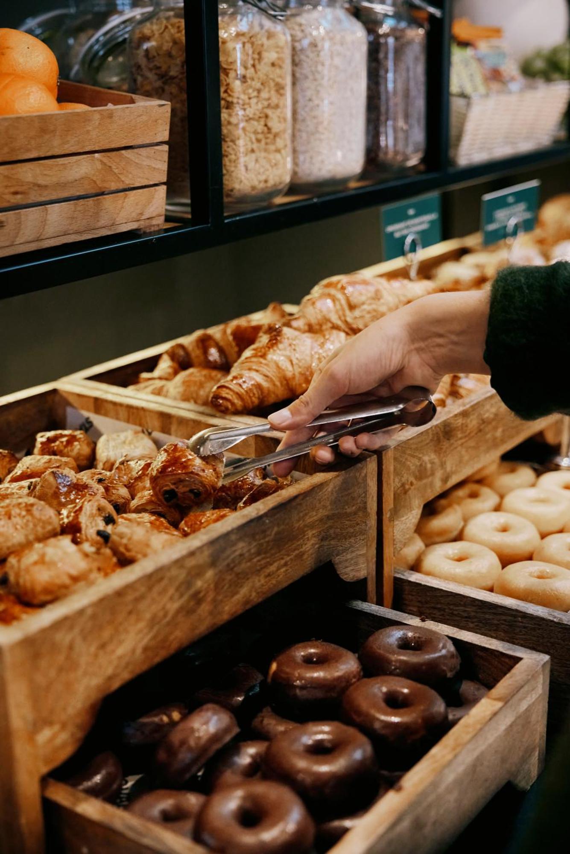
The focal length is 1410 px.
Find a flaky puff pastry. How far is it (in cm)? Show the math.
Pixel: (356, 302)
Endpoints: (291, 321), (434, 283)
Size in pixels = sqrt((434 - 291)**2 + (321 - 283)**2) = 148 px
True size ~ 15.2 cm
Depth = focal length * true size / size in pixels = 1410 * 15.2 / 148 = 144.8 cm
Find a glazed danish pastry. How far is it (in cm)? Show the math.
Pixel: (55, 568)
Endpoints: (8, 579), (113, 557)
Size in pixels = sqrt((113 - 8)**2 + (579 - 557)**2) = 107 px
True size ~ 7.5 cm
Depth = focal length * true size / size in pixels = 1410 * 7.5 / 107 = 98.8 cm
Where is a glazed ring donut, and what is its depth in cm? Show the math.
Pixel: (325, 765)
Endpoints: (267, 746), (376, 780)
Size in pixels = sqrt((376 - 267)**2 + (780 - 746)**2) = 114 px
True size ~ 7.8 cm
Depth = focal length * true size / size in pixels = 1410 * 7.8 / 114 = 96.5 cm
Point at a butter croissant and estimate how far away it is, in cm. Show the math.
Pixel: (275, 368)
Endpoints: (213, 405), (338, 330)
Size in pixels = sqrt((338 - 213)**2 + (405 - 330)**2) = 146 px
True size ~ 13.7 cm
Depth = focal length * true size / size in pixels = 1410 * 13.7 / 146 = 132.3 cm
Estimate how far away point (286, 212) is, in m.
1.350
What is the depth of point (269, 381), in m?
1.310
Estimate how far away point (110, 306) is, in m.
1.525
